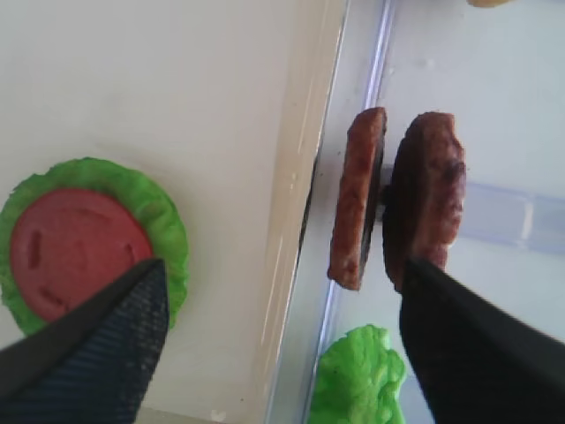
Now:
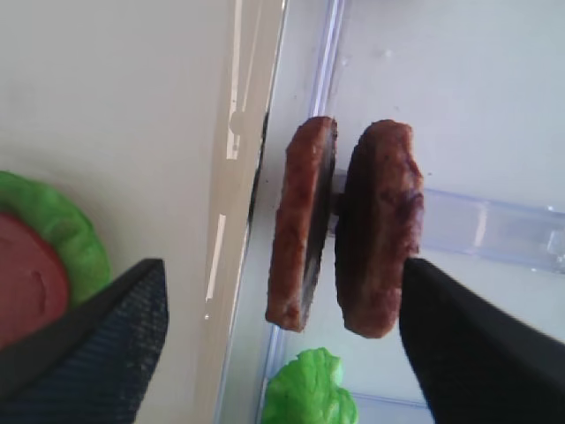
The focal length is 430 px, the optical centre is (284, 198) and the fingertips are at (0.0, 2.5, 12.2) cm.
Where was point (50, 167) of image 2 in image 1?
[142, 161]
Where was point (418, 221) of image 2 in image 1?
[461, 184]
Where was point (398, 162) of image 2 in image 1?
[443, 138]
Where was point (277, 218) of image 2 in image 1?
[341, 188]
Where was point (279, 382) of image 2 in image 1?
[329, 358]
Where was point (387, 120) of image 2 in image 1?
[432, 112]
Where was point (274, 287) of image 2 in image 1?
[337, 243]
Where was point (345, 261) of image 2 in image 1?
[393, 237]
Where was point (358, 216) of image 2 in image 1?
[407, 192]
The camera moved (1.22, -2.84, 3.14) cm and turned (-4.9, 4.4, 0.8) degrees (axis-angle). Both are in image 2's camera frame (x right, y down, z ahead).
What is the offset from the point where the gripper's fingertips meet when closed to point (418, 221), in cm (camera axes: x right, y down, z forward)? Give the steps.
In image 1: (461, 184)
Lens distortion: small
Without the rotation = (461, 184) rotated by (4.9, -4.4, -0.8) degrees = (424, 146)
Shift in y = 146 - 221 = -75 px
Pixels from centre = 146 - 198 = -52 px
Depth = (focal length * move down - pixels from centre * move ahead) / shift = (430 * (-2.84) - (-52) * 3.14) / (-75) = (-1221.2 - (-163.28)) / (-75) = -1057.92 / (-75) = 14.1 cm
Right of the camera = (x - centre x) * depth / focal length = (418 - 284) * 14.1 / 430 = 4.4 cm
Down from the camera = (y - centre y) * depth / focal length = (221 - 198) * 14.1 / 430 = 0.8 cm
From the fingertips = (right, down, depth) - fingertips = (4.4, 0.8, 14.1) - (0.0, 2.5, 12.2) = (4.4, -1.7, 1.9) cm
Between the fingers? no
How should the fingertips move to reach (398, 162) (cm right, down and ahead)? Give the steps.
In image 1: (443, 138)
Lens distortion: small
Without the rotation = (443, 138) rotated by (4.9, -4.4, -0.8) degrees = (407, 100)
Shift in y = 100 - 162 = -62 px
Pixels from centre = 100 - 198 = -98 px
Depth = (focal length * move down - pixels from centre * move ahead) / shift = (430 * (-2.84) - (-98) * 3.14) / (-62) = (-1221.2 - (-307.72)) / (-62) = -913.48 / (-62) = 14.7 cm
Right of the camera = (x - centre x) * depth / focal length = (398 - 284) * 14.7 / 430 = 3.9 cm
Down from the camera = (y - centre y) * depth / focal length = (162 - 198) * 14.7 / 430 = -1.2 cm
From the fingertips = (right, down, depth) - fingertips = (3.9, -1.2, 14.7) - (0.0, 2.5, 12.2) = (3.9, -3.7, 2.5) cm
Between the fingers? no
